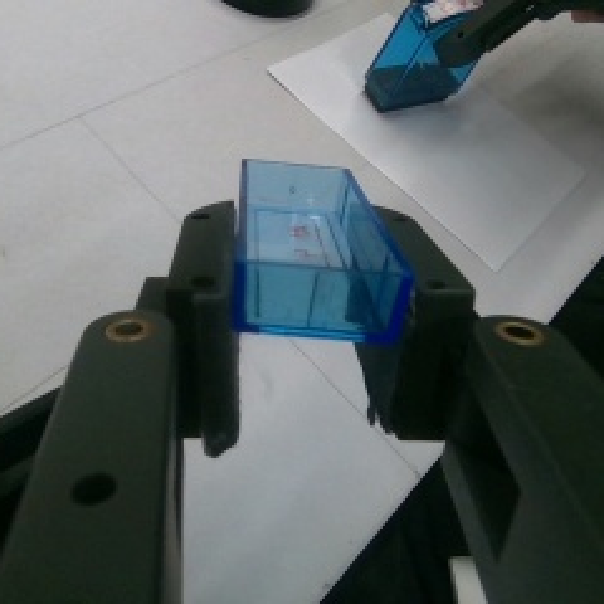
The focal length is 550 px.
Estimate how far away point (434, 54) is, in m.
0.254
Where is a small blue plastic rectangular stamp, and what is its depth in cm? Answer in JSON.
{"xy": [320, 268], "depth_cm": 9.0}
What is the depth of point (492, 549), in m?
0.072
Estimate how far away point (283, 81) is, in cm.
27.5
